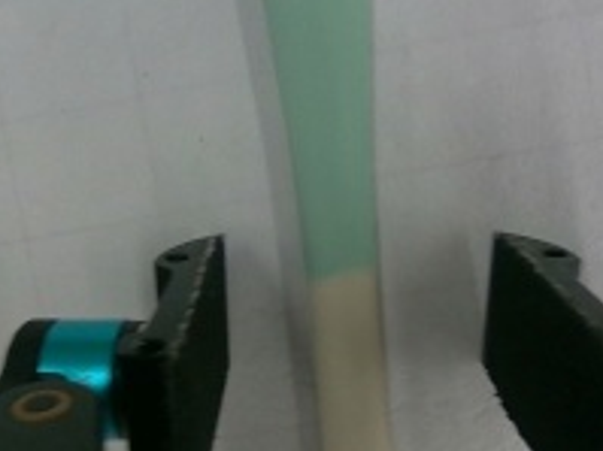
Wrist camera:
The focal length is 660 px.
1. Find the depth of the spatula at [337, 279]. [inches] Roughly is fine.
About 4 inches from the camera.
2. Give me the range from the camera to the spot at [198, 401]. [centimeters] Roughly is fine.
Its depth is about 8 centimeters.
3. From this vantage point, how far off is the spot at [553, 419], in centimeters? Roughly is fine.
8 centimeters, roughly.
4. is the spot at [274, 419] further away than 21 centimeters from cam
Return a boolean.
False
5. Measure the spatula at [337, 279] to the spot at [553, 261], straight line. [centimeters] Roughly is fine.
Around 4 centimeters, point to point.
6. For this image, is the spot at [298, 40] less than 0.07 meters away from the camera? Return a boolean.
False
